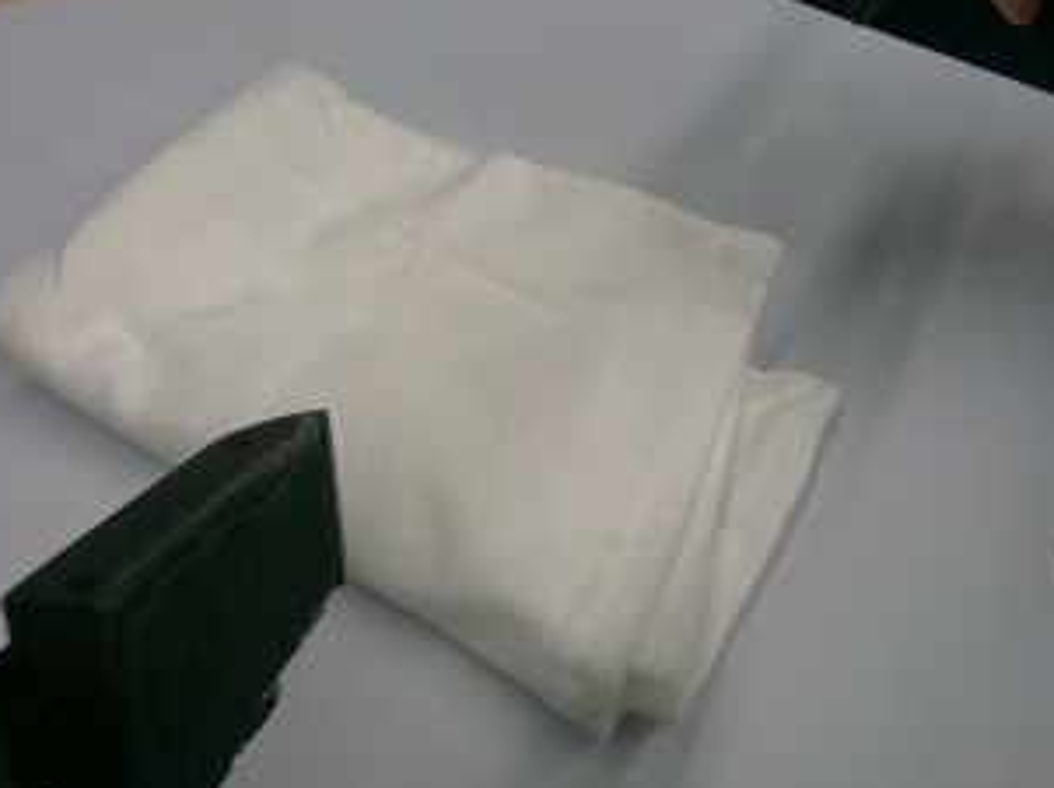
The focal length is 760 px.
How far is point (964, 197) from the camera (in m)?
0.343
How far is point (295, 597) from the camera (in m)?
0.079
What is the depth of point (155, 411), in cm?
18.8
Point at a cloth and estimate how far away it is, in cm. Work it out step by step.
Position in the image: (425, 379)
Endpoints: (158, 153), (775, 546)
Size in pixels = √((775 - 158)² + (546 - 153)²) = 732 px
True size ≈ 21.1 cm
Distance from the camera = focal length × true size / size in pixels = 760 × 21.1 / 732 = 21.9 cm
